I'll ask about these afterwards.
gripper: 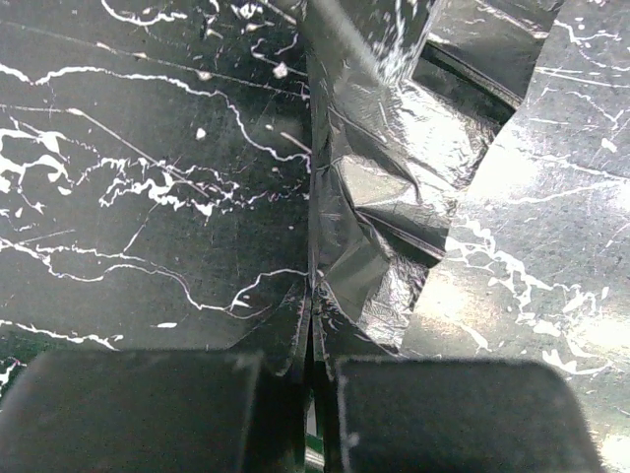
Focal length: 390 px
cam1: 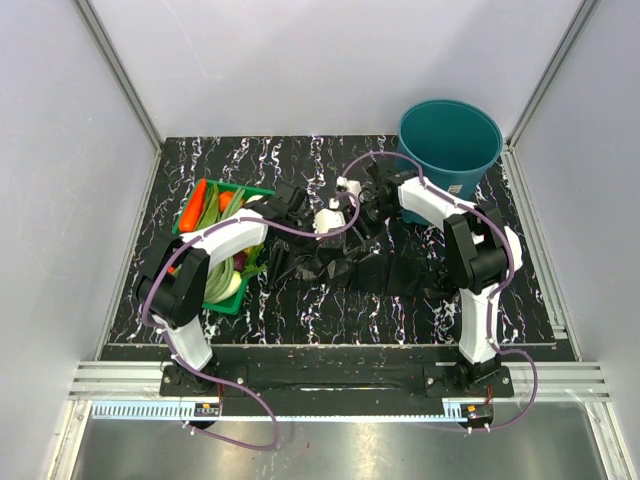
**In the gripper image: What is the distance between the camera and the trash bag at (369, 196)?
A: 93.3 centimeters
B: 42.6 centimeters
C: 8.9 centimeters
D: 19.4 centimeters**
D: 19.4 centimeters

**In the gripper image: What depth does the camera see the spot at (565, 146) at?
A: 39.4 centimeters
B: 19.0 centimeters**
B: 19.0 centimeters

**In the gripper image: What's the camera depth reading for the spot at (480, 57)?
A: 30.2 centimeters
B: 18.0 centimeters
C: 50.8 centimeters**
B: 18.0 centimeters

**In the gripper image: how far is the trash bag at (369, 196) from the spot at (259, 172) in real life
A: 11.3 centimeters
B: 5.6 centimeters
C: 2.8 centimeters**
B: 5.6 centimeters

